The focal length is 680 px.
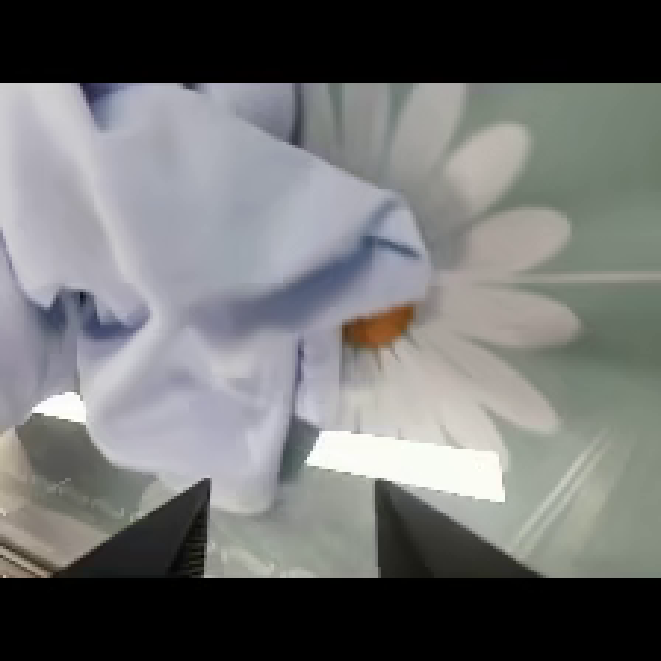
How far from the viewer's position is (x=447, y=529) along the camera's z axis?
15.7 centimetres

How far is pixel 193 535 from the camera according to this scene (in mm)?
167

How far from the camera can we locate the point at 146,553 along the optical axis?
0.141m

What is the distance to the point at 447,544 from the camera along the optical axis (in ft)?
0.485

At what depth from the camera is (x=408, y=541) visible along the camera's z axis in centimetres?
15.9

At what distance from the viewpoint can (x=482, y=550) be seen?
0.474 ft

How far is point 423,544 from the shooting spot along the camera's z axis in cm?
15.1
